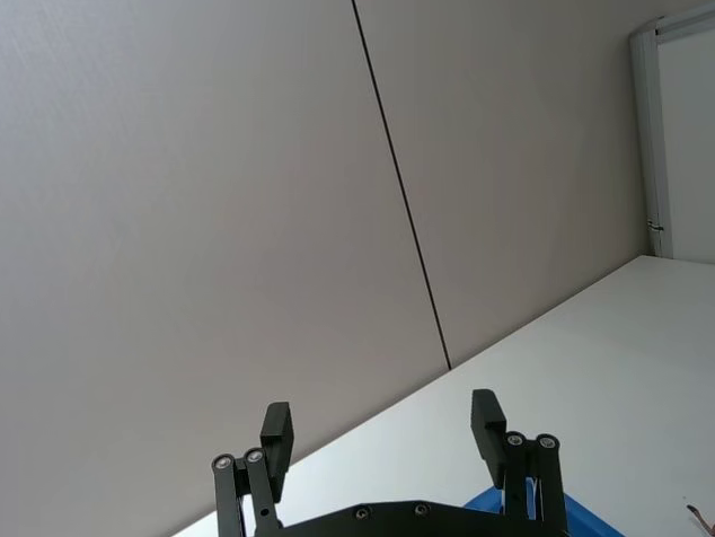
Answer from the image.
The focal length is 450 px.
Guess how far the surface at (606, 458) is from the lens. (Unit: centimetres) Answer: around 40.8 centimetres
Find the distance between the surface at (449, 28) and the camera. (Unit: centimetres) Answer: around 52.2 centimetres
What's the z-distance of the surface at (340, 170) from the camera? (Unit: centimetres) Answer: around 49.6 centimetres
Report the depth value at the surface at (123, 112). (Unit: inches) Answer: around 15.5 inches
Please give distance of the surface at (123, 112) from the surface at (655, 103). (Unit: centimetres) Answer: around 69.4 centimetres
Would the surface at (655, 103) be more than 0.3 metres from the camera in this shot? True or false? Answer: true
